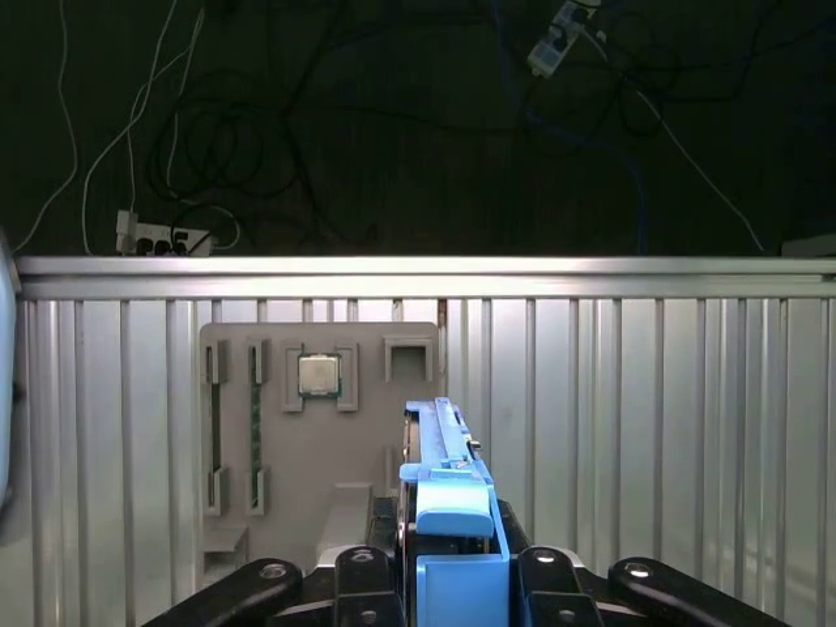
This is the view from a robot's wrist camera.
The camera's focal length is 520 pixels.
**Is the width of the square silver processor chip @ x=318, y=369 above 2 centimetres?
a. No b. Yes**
b

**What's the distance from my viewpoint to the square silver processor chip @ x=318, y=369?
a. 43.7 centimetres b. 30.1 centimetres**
a

